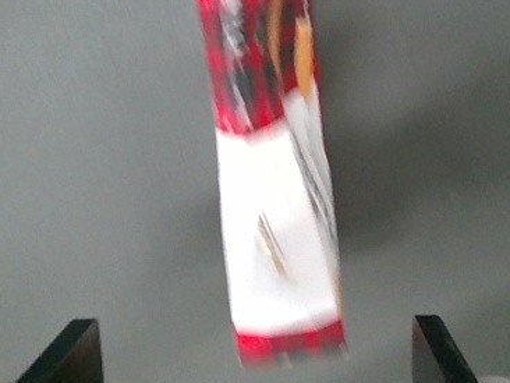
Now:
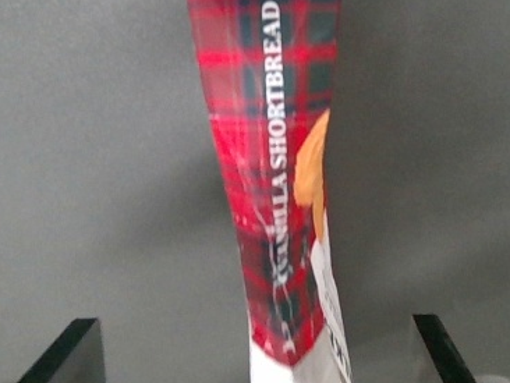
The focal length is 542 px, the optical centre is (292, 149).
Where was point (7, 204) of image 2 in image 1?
[23, 75]
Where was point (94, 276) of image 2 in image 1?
[100, 149]
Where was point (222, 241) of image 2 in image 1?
hidden
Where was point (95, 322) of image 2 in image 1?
on the gripper
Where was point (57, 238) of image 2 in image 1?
[68, 111]
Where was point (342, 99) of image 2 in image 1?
out of view
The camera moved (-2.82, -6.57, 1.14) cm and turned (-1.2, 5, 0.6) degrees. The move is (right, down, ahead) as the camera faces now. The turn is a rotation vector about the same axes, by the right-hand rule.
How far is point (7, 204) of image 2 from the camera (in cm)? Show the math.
In image 1: (23, 75)
Lens distortion: small
Corrected for the turn = (23, 75) rotated by (1.2, -5, -0.6) degrees = (-41, 63)
Shift in y = 63 − 204 = -141 px
Pixels from centre = 63 − 149 = -86 px
Depth = (focal length × move down − pixels from centre × move ahead) ÷ shift = (542 × (-6.57) − (-86) × 1.14) ÷ (-141) = (-3560.94 − (-98.04)) ÷ (-141) = -3462.9 ÷ (-141) = 24.6 cm
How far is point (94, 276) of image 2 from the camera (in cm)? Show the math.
In image 1: (100, 149)
Lens distortion: small
Corrected for the turn = (100, 149) rotated by (1.2, -5, -0.6) degrees = (45, 140)
Shift in y = 140 − 276 = -136 px
Pixels from centre = 140 − 149 = -9 px
Depth = (focal length × move down − pixels from centre × move ahead) ÷ shift = (542 × (-6.57) − (-9) × 1.14) ÷ (-136) = (-3560.94 − (-10.26)) ÷ (-136) = -3550.68 ÷ (-136) = 26.1 cm
